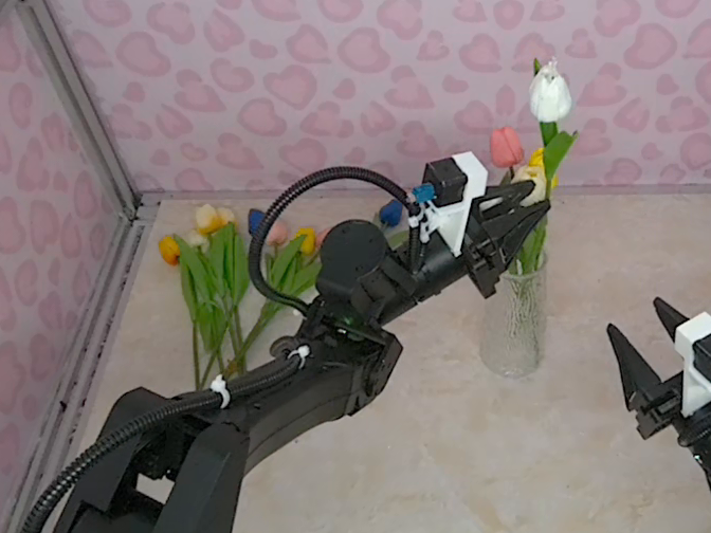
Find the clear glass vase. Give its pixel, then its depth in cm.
(513, 336), 101.2 cm
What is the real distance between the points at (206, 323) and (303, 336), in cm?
42.4
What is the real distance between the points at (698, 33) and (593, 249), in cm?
33.3
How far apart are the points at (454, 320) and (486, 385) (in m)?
0.107
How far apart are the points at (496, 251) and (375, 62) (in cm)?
47.3
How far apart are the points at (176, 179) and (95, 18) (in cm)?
28.7
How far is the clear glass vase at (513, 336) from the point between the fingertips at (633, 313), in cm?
29.2
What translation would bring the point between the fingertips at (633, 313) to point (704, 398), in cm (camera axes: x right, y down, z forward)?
4.6, 6.8, -6.6
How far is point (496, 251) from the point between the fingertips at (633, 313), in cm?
14.1
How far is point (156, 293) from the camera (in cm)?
111.5
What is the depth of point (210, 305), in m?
1.076
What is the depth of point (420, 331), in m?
1.069
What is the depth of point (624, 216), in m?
1.209
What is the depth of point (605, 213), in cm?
121.1
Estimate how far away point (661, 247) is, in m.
1.171
